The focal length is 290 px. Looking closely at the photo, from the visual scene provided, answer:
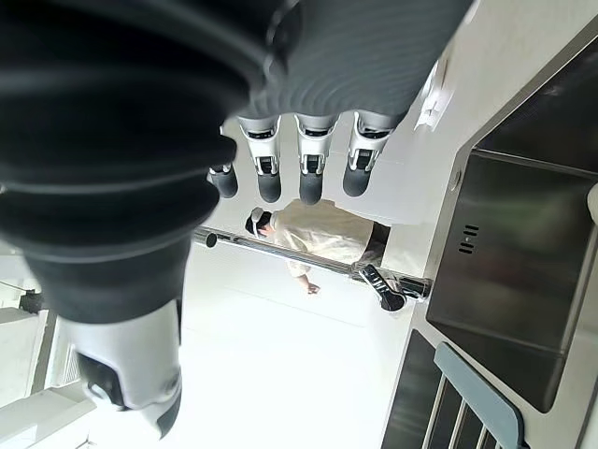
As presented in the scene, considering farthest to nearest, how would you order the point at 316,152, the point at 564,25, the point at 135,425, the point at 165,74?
the point at 564,25
the point at 316,152
the point at 135,425
the point at 165,74

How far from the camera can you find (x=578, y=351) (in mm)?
168

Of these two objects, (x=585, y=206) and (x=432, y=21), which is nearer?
(x=432, y=21)

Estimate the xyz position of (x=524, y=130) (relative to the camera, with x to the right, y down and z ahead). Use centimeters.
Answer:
(27.6, -12.5, 33.9)

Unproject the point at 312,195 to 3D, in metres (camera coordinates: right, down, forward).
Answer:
(0.019, -0.030, 0.201)

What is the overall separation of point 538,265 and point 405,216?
0.489m

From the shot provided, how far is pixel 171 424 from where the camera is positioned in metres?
0.074

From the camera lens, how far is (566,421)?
15.9 cm

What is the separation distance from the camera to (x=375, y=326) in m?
0.861

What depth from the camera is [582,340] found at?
16.8cm

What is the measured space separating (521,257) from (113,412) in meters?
0.510

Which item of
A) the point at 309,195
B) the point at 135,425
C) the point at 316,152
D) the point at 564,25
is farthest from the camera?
the point at 564,25

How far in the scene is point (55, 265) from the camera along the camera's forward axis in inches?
1.80

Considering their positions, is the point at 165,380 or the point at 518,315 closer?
the point at 165,380

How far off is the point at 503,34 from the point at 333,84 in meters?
0.581

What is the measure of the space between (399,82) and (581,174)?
495mm

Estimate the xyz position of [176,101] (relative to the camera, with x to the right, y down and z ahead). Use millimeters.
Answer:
(-18, -23, 49)

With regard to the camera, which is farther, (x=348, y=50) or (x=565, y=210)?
(x=565, y=210)

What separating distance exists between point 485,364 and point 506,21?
510 millimetres

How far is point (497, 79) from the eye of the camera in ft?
1.417

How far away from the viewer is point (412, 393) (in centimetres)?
50.7

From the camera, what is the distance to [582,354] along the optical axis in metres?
0.164

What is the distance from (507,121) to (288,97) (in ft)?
1.200
